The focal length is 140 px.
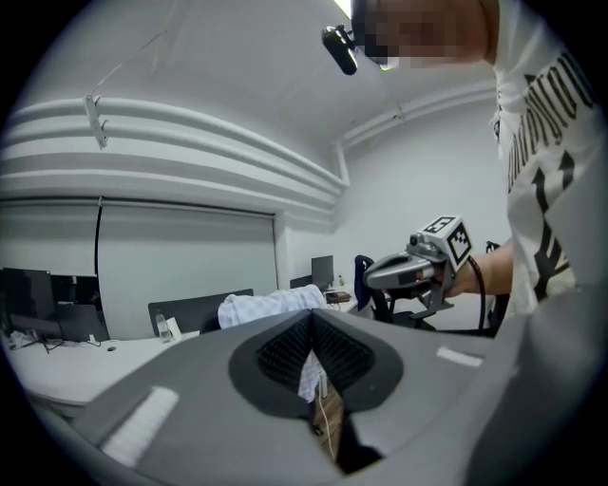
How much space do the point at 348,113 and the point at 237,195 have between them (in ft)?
5.932

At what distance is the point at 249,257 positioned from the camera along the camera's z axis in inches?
53.96

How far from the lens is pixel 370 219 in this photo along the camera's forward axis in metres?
1.802

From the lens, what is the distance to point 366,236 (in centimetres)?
184.2

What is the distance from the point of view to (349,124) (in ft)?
5.569

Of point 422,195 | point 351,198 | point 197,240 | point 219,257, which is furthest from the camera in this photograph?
point 351,198

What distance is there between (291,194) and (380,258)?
1.362m

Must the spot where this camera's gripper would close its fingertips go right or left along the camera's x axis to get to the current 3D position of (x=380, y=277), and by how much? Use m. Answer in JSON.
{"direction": "right", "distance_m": 0.099}

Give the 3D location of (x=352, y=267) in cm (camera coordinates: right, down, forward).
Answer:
(66.4, 35.1, 196.0)

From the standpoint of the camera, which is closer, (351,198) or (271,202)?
(271,202)

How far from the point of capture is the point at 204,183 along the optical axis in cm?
97.1

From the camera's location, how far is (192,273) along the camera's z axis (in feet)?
3.211

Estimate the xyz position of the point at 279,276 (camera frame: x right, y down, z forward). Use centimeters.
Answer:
(-29.4, 38.2, 155.7)

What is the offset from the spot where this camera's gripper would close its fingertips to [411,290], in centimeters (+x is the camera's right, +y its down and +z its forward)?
(18.0, 3.3, 10.4)

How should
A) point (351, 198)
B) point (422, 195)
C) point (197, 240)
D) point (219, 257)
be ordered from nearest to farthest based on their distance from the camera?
point (197, 240), point (219, 257), point (422, 195), point (351, 198)

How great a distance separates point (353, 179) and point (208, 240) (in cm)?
198.8

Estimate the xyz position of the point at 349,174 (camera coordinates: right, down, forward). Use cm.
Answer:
(65.0, -103.9, 199.8)

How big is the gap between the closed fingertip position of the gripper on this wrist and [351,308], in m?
1.169

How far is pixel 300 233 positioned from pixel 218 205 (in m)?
0.924

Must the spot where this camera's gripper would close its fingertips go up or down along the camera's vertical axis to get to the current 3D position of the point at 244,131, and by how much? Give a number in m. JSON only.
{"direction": "up", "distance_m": 0.708}

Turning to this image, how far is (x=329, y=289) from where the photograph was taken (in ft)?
5.633

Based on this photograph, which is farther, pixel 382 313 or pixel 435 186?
pixel 435 186

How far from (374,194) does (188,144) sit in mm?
1991

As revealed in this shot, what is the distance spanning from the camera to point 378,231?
173.7 cm

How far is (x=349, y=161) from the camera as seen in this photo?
6.523 feet

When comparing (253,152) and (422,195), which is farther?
(422,195)

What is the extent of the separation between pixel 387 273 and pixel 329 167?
2.466 m
